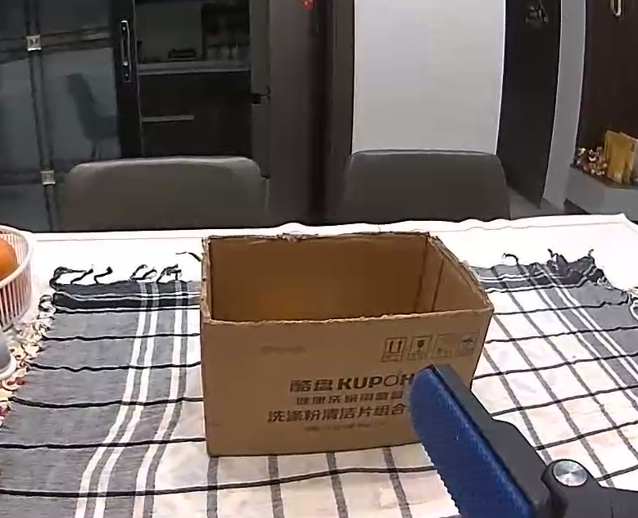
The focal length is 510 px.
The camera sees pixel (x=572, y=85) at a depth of 2.73 m.
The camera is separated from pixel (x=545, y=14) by 2.86 m.
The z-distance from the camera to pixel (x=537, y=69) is 3.09 m.
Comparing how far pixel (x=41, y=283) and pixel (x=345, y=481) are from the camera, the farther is pixel (x=41, y=283).
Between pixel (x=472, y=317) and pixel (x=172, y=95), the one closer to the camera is pixel (x=472, y=317).
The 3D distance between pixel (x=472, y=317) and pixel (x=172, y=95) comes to 3.36 m.
